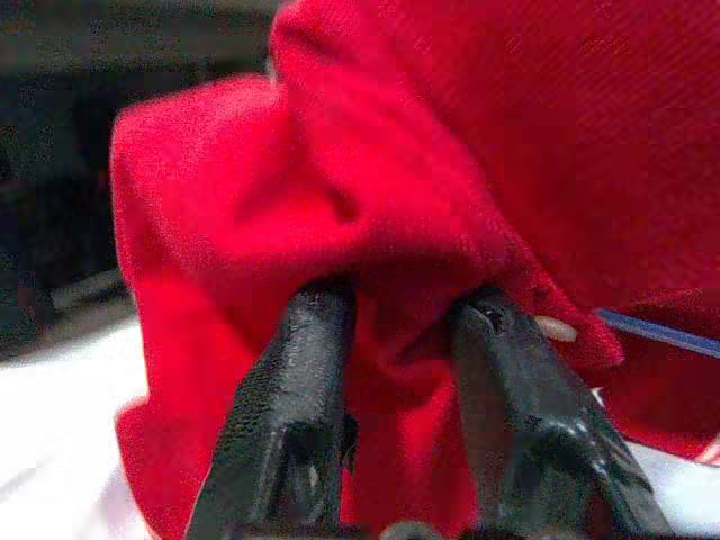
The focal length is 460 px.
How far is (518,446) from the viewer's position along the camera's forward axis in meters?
0.061

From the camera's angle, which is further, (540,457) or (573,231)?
(573,231)

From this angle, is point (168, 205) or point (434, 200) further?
point (168, 205)

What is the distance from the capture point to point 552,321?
0.089 m

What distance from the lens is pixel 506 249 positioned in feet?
0.258

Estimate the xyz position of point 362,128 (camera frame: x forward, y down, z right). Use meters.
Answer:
(0.081, -0.025, 0.000)

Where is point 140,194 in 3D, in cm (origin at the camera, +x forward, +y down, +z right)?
(11.6, -1.9, -5.7)

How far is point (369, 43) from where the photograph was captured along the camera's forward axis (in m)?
0.080

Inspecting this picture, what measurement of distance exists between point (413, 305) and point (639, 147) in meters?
0.043

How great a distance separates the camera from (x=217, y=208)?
0.296 ft

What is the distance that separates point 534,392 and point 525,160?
0.039m

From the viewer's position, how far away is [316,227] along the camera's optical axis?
8.0 cm

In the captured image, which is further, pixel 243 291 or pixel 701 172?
pixel 243 291

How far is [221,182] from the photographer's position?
9.1cm

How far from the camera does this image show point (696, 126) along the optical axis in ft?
0.209

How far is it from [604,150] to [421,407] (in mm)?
63

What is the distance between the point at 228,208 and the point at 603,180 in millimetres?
67

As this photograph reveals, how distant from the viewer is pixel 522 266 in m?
0.082

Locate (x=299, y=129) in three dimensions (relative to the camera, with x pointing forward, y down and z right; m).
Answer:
(0.088, -0.027, -0.013)

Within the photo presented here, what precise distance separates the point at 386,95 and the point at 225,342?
7.6 centimetres
